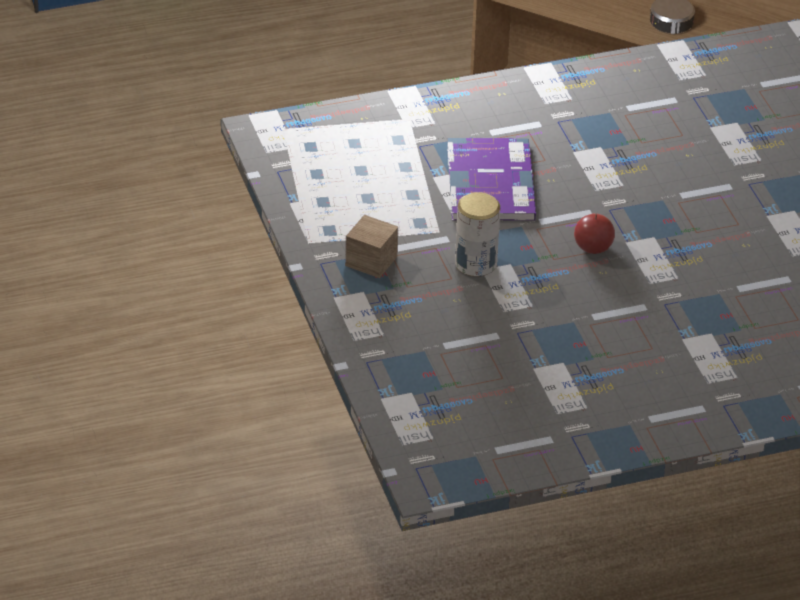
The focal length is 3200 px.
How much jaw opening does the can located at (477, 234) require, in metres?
0.06m
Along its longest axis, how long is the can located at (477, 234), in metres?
0.13m
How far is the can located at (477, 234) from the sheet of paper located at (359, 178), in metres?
0.32m
